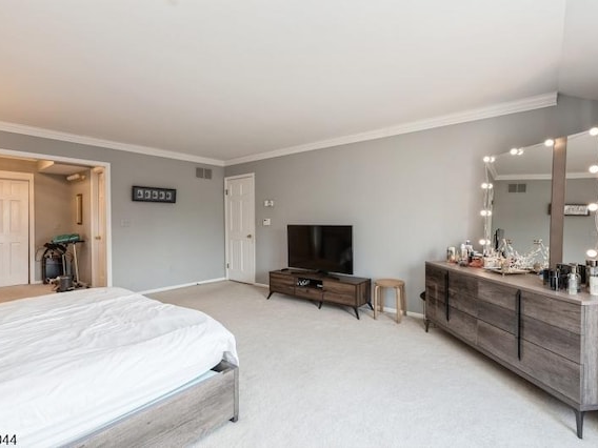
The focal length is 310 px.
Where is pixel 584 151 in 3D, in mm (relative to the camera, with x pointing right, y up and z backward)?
(2234, 565, -2454)

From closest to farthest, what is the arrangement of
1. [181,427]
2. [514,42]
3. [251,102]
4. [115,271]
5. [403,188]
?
[181,427] → [514,42] → [251,102] → [403,188] → [115,271]

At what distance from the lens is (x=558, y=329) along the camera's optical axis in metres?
2.02

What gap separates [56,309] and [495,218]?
13.2ft

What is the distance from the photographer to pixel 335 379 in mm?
2505

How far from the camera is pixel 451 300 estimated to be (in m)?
3.11

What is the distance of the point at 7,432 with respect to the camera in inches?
46.5

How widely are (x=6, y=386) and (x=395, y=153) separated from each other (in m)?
4.14

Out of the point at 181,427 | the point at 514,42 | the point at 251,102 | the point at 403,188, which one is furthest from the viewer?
the point at 403,188

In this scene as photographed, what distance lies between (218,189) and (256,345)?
389cm

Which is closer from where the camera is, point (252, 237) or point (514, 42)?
point (514, 42)

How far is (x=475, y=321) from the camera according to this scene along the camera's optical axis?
275 centimetres

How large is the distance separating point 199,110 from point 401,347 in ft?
10.8

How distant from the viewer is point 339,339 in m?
3.33

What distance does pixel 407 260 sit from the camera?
410 cm

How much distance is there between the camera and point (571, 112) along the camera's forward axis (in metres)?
3.00

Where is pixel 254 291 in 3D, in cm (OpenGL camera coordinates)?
(-77, -117, -538)

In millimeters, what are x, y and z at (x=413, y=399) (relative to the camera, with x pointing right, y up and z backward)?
(816, -1254, -2240)

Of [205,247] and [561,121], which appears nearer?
[561,121]

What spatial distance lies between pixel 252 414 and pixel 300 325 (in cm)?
172

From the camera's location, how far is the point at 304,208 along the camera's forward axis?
517 cm

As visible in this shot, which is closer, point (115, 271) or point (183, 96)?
point (183, 96)

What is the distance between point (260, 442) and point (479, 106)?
369cm
